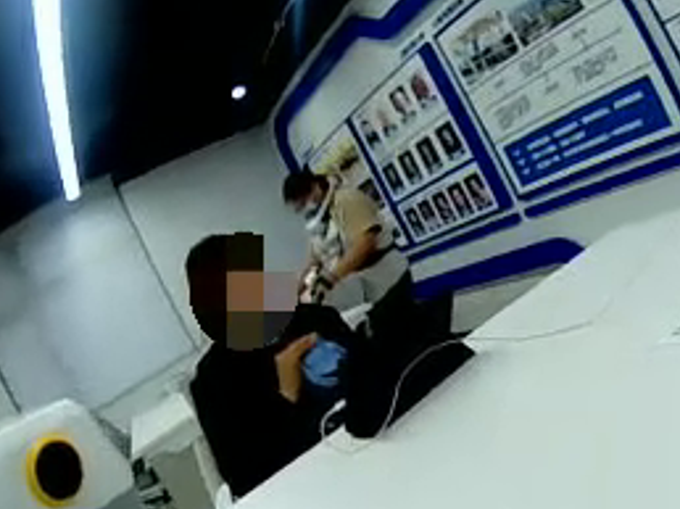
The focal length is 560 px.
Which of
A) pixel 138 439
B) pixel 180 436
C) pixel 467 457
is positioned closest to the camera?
pixel 467 457

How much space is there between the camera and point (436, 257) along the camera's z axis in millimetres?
3893

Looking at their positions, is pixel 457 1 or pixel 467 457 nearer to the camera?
pixel 467 457

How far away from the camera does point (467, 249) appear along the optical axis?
3.552 meters

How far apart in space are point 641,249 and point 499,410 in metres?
0.519

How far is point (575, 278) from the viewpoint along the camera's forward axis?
0.949 metres

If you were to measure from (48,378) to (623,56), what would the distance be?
14.689ft

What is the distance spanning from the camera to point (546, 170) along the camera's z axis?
2724 millimetres

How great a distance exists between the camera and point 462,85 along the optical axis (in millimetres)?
2937

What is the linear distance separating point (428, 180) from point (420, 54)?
33.56 inches

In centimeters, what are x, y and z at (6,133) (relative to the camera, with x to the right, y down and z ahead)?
(-245.1, -93.1, 343.9)

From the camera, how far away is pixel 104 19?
3.017 m

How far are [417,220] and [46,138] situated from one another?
116.03 inches

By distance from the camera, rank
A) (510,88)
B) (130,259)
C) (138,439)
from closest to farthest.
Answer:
(138,439)
(510,88)
(130,259)

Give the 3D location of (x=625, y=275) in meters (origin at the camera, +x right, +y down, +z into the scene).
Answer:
(0.446, 0.026, 0.788)

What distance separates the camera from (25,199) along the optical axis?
4275 mm

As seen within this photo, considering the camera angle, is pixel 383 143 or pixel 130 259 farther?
pixel 130 259

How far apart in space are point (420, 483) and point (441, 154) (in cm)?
300.1

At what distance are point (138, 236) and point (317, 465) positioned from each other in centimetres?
428.8

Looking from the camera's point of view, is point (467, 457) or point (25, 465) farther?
point (467, 457)

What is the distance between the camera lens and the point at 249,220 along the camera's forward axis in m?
5.005

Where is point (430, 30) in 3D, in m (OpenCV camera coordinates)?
(0.464, -1.284, 2.947)

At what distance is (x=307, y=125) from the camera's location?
4.544m
